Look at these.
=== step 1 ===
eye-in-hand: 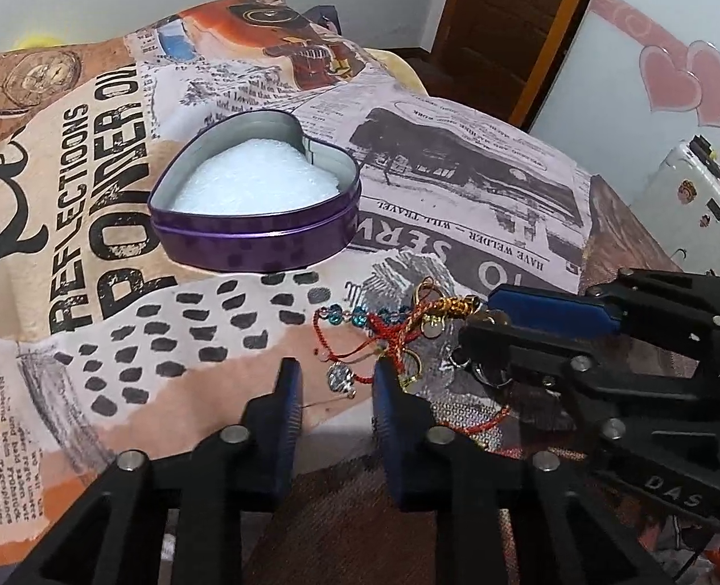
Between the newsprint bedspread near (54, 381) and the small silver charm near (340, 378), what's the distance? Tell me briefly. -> About 121 millimetres.
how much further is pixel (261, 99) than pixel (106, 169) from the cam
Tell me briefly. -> by 89 millimetres
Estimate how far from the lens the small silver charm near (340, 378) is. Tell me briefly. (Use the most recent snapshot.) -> About 133 millimetres.
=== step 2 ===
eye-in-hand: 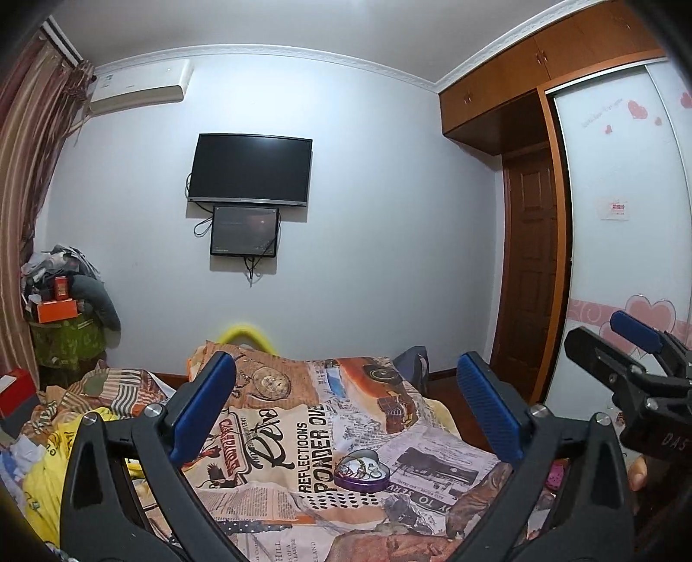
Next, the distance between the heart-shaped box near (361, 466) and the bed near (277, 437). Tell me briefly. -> The distance is about 195 millimetres.
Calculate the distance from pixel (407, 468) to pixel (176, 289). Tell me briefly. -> Just about 1549 millimetres.
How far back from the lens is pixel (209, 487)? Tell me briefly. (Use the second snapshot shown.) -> I'd say 313 millimetres.
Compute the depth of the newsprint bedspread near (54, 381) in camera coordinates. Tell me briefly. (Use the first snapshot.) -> Close to 98 millimetres.
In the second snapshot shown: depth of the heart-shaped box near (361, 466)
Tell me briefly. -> 412 millimetres, roughly.
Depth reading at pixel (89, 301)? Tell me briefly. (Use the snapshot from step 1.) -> Roughly 128 millimetres from the viewpoint.
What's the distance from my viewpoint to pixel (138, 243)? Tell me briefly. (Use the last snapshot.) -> Maybe 1279 millimetres.
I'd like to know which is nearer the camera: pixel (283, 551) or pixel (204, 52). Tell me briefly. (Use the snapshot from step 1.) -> Should be pixel (283, 551).
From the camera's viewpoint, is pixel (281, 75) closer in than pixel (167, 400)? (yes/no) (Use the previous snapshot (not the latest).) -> no
